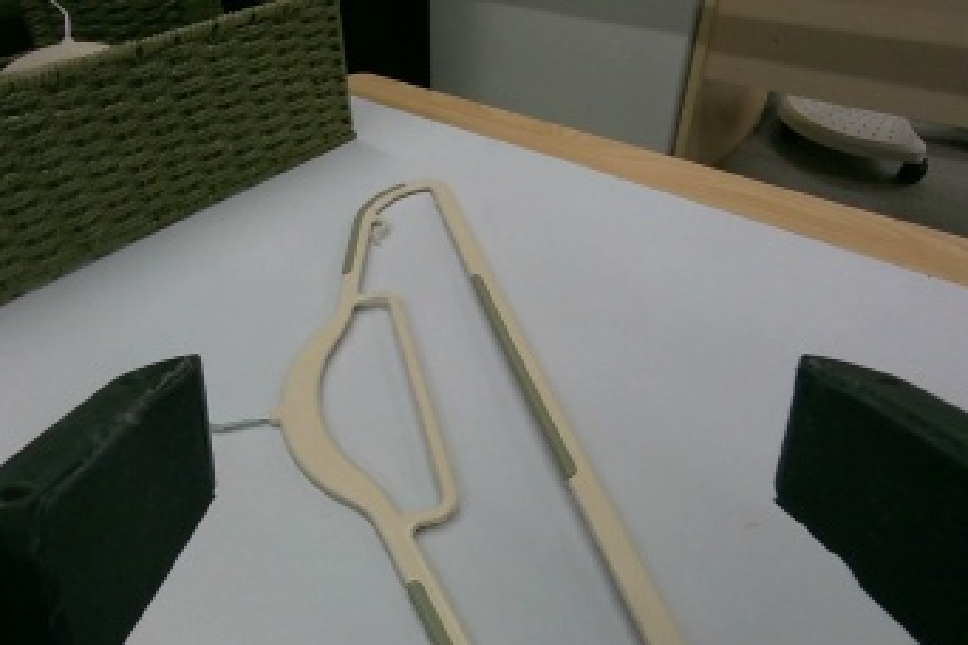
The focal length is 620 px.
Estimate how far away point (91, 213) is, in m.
0.40
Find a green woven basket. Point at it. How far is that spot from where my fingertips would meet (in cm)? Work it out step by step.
Where the fingertips would meet: pixel (486, 375), depth ≈ 11.2 cm
Green woven basket: pixel (12, 176), depth ≈ 35.7 cm
Ahead = object depth - fingertip depth = 35.7 - 11.2 = 24.5 cm
Right of the fingertips ≈ -25.7 cm
Down from the fingertips ≈ -10.2 cm
Straight-line distance = √(ahead² + right² + down²) = √(24.5² + (-25.7)² + (-10.2)²) = 36.9 cm
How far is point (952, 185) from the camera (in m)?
1.56
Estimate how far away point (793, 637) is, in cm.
20.9
